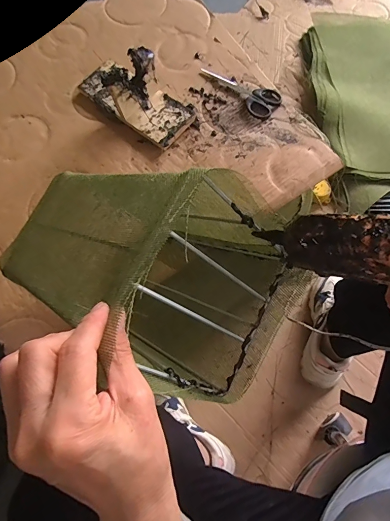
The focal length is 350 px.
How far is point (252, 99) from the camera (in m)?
0.599
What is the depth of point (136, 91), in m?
0.505
